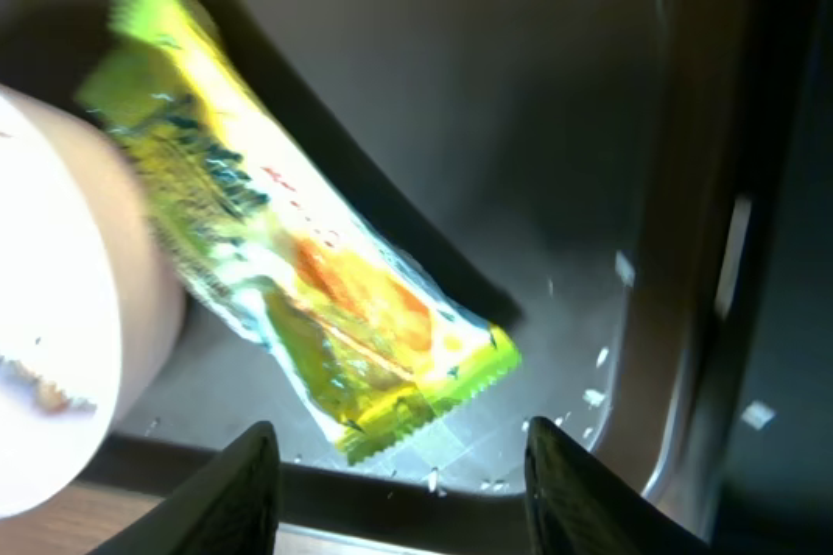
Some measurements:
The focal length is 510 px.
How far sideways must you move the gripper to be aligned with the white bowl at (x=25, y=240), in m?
0.116m to the left
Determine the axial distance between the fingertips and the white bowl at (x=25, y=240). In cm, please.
about 7.5cm
